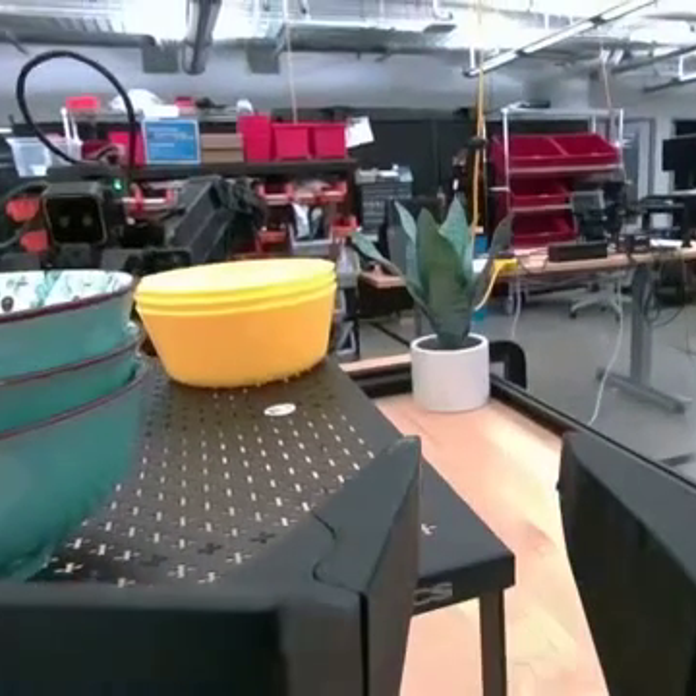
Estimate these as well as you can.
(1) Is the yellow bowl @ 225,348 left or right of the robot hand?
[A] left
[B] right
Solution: A
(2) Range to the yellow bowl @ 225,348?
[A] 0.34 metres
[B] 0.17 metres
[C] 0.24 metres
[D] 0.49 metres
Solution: A
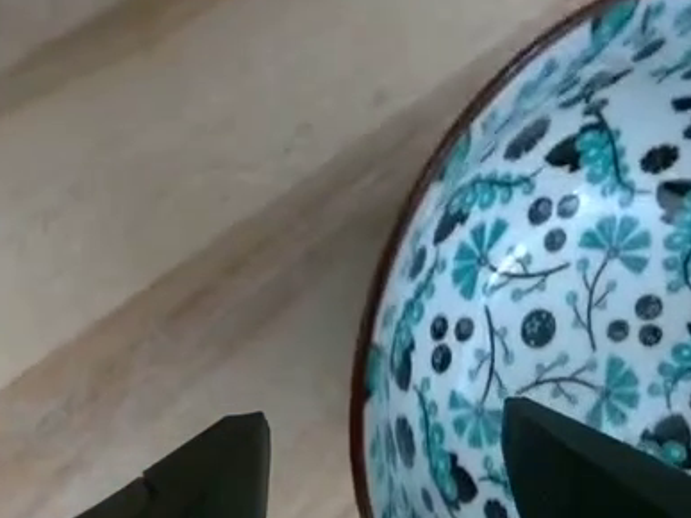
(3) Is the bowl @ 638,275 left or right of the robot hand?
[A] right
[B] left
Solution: A
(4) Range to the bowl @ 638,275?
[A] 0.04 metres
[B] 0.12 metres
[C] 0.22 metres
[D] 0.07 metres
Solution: B
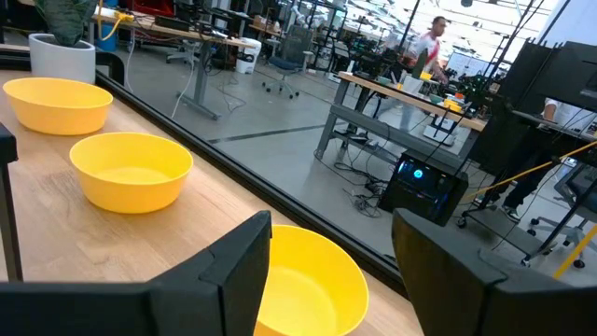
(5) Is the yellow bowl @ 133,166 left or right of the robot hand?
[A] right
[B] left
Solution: B
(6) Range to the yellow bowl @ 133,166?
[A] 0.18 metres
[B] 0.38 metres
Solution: B
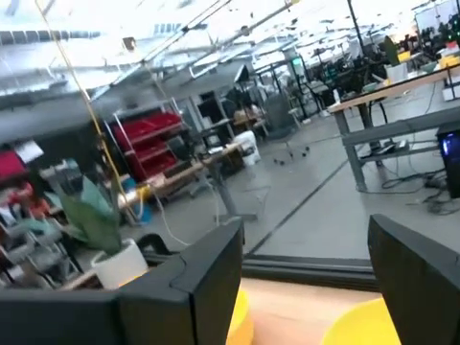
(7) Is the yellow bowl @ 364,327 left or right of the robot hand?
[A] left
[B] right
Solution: B
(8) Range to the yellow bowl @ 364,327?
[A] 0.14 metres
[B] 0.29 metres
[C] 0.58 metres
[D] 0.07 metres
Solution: B
